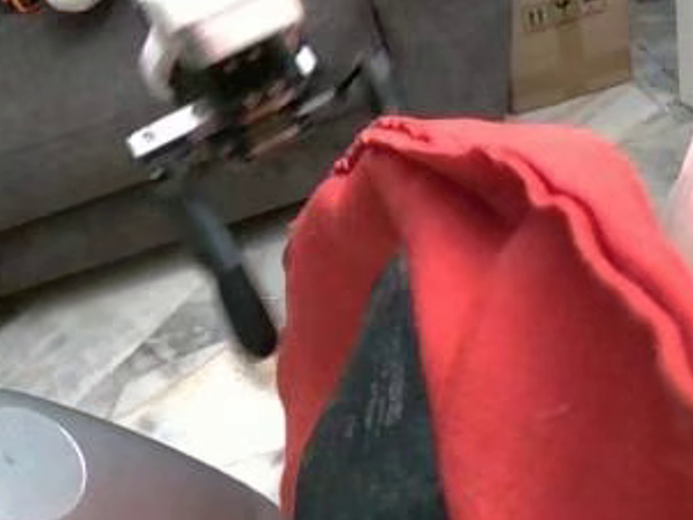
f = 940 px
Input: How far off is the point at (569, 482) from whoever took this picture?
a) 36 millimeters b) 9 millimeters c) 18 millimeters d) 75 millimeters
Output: d
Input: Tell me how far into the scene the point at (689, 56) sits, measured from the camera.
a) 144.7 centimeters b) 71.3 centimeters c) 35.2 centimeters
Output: a
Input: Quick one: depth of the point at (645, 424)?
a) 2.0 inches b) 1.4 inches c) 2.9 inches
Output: c
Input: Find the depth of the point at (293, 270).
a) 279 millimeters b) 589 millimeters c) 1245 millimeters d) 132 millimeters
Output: d
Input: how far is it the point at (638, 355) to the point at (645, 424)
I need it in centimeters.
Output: 0.6 centimeters
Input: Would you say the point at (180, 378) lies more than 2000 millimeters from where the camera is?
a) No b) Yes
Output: a
